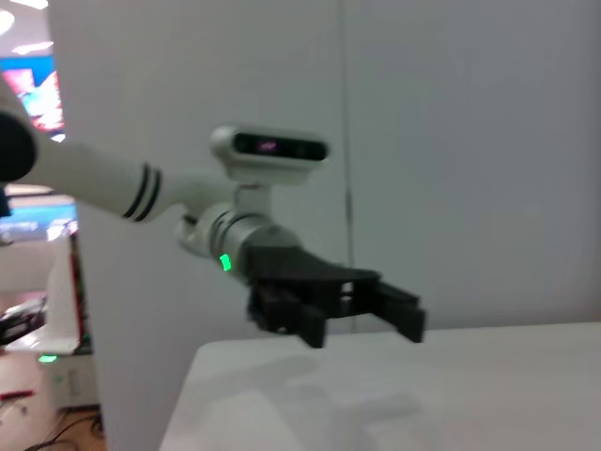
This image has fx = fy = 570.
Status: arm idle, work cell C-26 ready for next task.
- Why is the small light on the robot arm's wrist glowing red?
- The small light on the arm's wrist is green, not red.
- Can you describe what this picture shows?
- A white robot arm with a dark gripper and a camera mounted on it reaches over a plain white surface in front of a pale panelled wall.
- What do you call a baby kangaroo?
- A baby kangaroo is called a joey.
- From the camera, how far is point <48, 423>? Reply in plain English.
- It's roughly 201.2 cm from the lens.
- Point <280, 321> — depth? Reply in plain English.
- Approximately 40.3 cm.
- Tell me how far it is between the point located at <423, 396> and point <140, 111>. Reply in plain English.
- Best guess: 50.4 cm.
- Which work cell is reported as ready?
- The work cell reported as ready is C-26.
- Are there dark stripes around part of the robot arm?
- Yes, there are dark stripes around the pale arm.
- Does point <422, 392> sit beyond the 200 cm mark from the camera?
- no
